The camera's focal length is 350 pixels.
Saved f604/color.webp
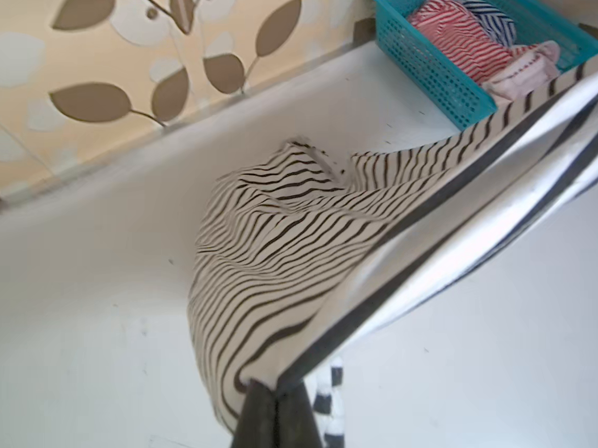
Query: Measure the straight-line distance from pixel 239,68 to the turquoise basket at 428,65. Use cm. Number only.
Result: 33.2
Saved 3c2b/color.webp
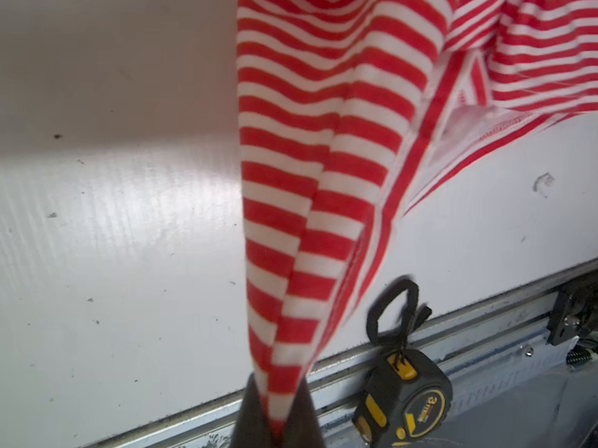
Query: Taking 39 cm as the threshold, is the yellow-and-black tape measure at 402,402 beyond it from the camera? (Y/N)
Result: N
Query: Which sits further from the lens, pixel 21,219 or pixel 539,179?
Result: pixel 539,179
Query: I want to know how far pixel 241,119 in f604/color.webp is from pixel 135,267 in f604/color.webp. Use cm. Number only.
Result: 29.3
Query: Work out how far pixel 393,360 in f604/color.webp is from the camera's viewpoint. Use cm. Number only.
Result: 45.3
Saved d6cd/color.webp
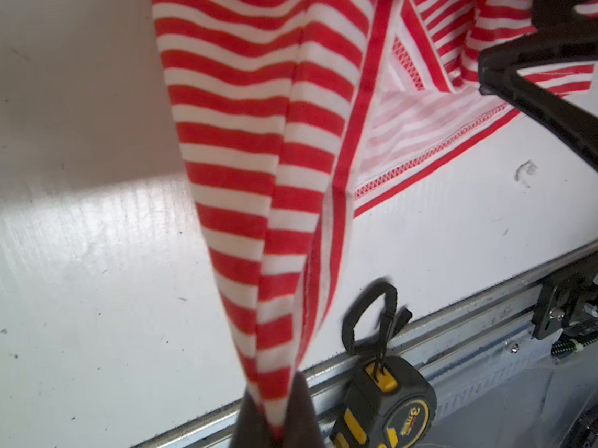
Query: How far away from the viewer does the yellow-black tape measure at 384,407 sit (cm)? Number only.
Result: 23.7
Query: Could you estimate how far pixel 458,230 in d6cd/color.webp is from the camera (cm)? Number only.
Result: 25.5
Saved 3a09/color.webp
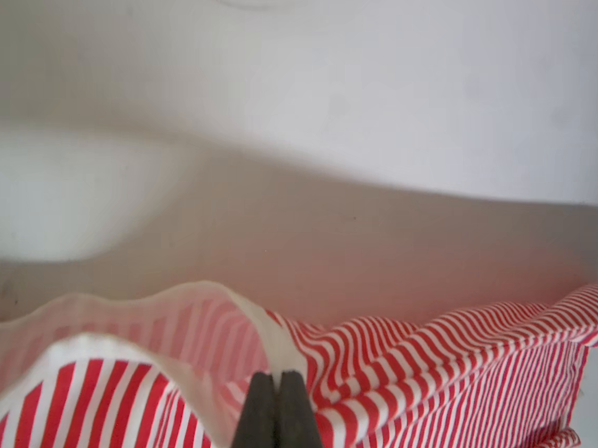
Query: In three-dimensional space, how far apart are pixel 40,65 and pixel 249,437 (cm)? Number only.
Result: 12.7
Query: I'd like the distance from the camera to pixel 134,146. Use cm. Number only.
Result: 13.4
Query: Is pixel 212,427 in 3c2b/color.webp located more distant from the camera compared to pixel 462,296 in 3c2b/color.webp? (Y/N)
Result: N
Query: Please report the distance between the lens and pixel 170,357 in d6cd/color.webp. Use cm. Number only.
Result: 18.8
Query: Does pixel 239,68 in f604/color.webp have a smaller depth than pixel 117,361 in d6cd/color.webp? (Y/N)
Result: N
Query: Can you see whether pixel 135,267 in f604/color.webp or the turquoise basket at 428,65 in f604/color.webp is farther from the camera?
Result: turquoise basket at 428,65 in f604/color.webp
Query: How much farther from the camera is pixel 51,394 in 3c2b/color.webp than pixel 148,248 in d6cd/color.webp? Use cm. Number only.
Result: 3.1
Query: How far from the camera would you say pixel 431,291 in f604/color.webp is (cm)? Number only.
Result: 11.2
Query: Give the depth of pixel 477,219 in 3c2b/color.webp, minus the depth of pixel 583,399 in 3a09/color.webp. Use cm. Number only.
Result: -15.9
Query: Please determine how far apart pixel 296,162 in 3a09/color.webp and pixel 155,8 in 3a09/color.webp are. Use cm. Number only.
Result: 8.7
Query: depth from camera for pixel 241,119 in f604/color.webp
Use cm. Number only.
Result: 60.9
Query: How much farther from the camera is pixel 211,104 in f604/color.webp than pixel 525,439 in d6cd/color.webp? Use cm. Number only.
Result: 13.1
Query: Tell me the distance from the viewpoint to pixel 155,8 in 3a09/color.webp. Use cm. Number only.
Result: 12.5
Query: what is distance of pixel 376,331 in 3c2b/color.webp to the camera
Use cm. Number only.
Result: 26.7
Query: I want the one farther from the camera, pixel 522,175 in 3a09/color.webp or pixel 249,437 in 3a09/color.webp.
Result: pixel 522,175 in 3a09/color.webp
